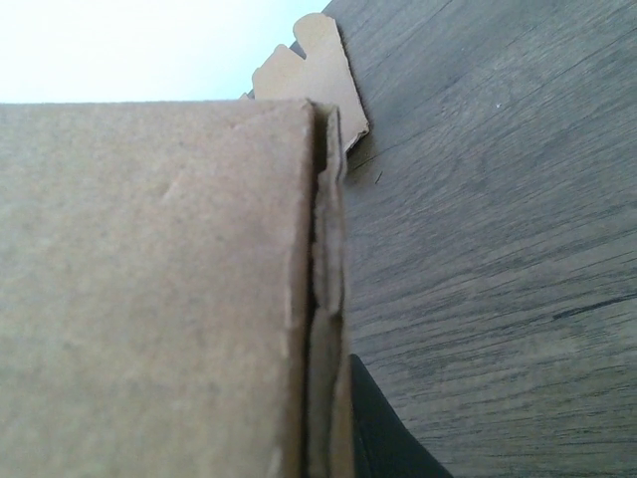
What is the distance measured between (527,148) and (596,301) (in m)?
0.08

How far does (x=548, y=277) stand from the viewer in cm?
16.0

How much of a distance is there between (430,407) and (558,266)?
8.4 centimetres

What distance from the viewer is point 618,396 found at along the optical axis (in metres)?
0.13

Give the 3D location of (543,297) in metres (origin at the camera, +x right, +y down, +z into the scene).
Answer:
(0.094, 0.024, 0.159)

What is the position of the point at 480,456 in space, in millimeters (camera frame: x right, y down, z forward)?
(66, 88, 156)

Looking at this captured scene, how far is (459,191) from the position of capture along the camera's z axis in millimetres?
210

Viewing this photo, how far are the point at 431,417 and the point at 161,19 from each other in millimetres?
518

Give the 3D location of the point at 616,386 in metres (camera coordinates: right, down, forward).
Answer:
(0.103, 0.051, 0.131)

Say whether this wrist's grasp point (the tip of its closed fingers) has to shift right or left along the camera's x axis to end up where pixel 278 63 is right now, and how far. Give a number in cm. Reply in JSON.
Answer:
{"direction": "left", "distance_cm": 4.6}

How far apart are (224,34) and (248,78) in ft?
0.22

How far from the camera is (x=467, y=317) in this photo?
0.18 m

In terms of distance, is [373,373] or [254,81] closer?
[373,373]

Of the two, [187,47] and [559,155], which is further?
[187,47]

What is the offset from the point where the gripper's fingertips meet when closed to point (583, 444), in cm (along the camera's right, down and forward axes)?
(9.1, 3.7, 3.8)

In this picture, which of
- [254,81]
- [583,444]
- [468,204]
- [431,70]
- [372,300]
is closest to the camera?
[583,444]

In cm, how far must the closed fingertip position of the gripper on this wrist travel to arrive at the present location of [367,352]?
13.0

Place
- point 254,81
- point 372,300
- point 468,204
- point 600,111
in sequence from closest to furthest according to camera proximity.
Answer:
point 600,111 < point 468,204 < point 372,300 < point 254,81

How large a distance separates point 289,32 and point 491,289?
1.436ft

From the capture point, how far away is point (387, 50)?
311mm

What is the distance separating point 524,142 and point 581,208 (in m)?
0.05

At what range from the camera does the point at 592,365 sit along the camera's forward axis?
13.8 centimetres

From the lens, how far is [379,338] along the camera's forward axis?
0.22 m

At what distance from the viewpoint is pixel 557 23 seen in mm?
199

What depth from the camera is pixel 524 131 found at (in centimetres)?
19.2

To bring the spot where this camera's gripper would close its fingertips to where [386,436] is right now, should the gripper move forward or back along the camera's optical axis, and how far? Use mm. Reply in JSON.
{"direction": "back", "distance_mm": 39}

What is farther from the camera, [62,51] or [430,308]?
[62,51]
